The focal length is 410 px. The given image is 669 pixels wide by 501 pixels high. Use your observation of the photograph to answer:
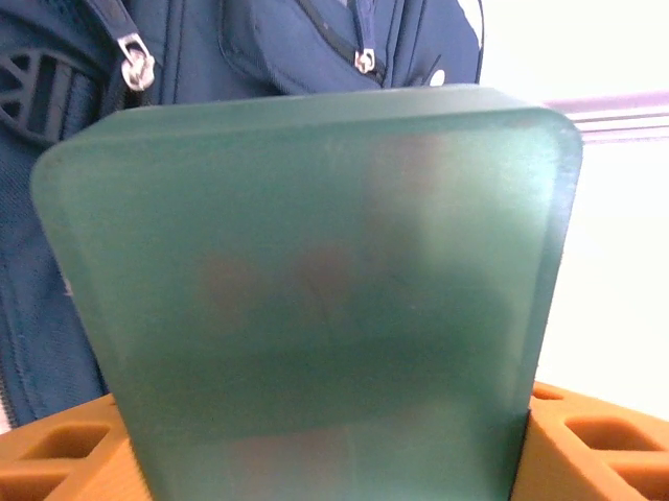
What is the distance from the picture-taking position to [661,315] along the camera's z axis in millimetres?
610

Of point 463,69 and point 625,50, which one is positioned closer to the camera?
point 463,69

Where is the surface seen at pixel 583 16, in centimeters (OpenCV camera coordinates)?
(36.2, -33.6, 58.1)

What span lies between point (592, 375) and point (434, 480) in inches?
27.80

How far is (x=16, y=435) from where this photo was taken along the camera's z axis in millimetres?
66

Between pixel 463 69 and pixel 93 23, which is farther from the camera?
pixel 463 69

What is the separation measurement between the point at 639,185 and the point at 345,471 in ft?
2.634

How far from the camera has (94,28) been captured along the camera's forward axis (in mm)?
133

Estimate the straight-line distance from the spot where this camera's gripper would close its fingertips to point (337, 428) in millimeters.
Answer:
29

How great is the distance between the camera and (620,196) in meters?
0.683

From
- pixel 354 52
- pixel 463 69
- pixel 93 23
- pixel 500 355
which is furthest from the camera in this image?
pixel 463 69

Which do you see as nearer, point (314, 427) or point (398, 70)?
point (314, 427)

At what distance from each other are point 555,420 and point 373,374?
0.034m

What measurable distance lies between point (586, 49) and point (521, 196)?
0.762 m

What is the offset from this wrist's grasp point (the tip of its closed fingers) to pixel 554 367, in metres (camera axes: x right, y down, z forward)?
(0.366, 0.159, 0.576)

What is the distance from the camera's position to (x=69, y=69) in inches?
5.18

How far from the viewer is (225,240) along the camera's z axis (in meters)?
0.051

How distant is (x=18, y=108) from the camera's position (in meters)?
0.124

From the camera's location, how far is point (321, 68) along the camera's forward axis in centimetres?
19.4

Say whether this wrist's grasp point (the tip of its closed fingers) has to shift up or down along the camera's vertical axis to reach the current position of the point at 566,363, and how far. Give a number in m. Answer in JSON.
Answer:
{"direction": "down", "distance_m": 0.150}

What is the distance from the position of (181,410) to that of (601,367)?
74.2cm

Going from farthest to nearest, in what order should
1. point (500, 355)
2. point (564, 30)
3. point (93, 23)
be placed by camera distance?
point (564, 30), point (93, 23), point (500, 355)

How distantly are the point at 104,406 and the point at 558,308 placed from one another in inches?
29.61

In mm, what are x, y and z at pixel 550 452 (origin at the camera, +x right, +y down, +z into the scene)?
(34, 31, 62)

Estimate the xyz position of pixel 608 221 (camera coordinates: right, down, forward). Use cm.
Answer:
(46.8, -4.8, 68.3)

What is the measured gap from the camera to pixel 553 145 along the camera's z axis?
5.0cm

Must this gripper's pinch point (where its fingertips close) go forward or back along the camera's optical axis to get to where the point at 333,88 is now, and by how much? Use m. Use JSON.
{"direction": "forward", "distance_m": 0.111}
